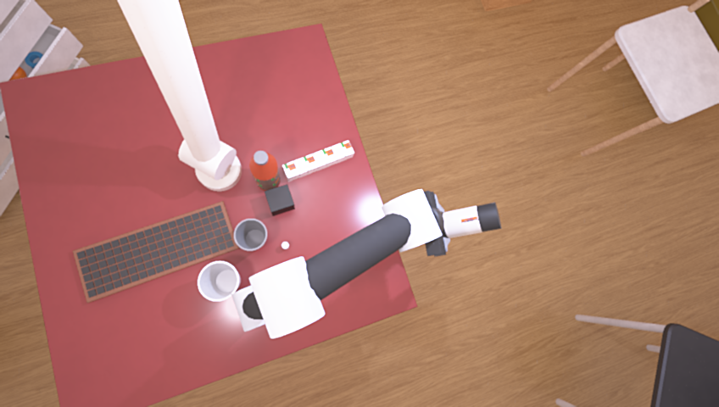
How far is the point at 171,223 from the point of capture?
0.919 metres

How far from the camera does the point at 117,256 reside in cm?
88.5

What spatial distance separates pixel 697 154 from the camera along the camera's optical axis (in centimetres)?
200.8

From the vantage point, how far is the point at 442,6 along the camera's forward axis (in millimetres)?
1945

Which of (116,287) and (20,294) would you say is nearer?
(116,287)

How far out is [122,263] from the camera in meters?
0.883

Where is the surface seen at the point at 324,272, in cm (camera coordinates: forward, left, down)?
(47.9, 4.6, 9.0)

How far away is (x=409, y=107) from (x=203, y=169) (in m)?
1.205

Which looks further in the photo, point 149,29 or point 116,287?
point 116,287

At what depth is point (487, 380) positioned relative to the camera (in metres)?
1.592

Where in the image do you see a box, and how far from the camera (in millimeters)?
[280, 200], 925 millimeters

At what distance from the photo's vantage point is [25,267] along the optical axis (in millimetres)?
1409

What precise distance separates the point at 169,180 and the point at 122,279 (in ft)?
0.860

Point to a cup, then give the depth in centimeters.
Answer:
(250,234), 95.5 centimeters

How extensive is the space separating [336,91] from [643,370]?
1.877 metres

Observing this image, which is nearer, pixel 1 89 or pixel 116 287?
pixel 116 287

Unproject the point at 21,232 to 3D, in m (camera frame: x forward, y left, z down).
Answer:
(1.430, 1.306, 0.113)

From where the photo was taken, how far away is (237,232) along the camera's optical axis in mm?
881

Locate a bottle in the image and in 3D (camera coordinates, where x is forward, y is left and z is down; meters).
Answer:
(471,220), at (0.806, -0.245, 0.038)

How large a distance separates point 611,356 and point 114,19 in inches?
107.34
